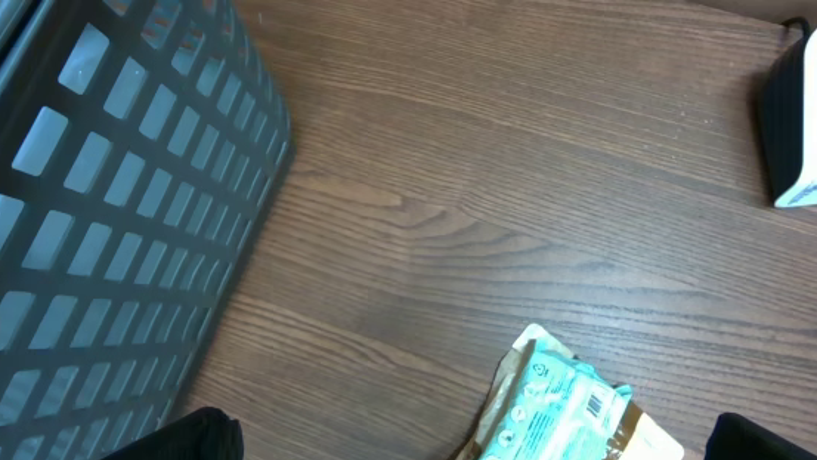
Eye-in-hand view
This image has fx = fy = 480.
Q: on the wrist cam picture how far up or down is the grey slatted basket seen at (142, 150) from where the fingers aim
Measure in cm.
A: Offset is 2.2 centimeters up.
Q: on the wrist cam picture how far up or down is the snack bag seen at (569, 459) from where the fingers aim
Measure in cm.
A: Offset is 19.4 centimeters down.
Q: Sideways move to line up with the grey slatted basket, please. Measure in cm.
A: 15.7 centimeters left, approximately.
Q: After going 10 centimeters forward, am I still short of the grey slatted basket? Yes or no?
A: Yes.
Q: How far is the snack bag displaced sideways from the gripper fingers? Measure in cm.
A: Should be 7.3 centimeters right.
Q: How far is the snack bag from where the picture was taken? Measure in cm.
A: Looks like 33.3 centimeters.
